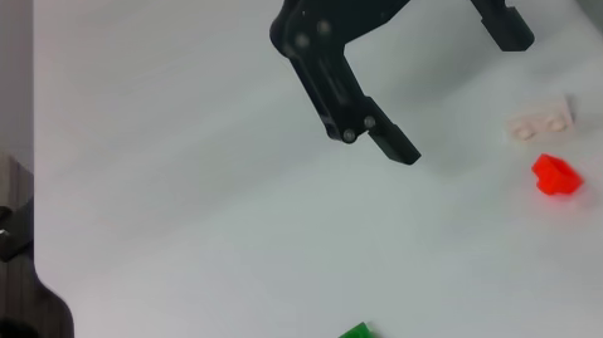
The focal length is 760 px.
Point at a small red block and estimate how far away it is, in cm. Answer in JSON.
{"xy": [554, 172], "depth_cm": 34.2}
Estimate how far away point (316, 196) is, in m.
0.41
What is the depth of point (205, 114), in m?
0.49
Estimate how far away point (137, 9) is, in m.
0.61
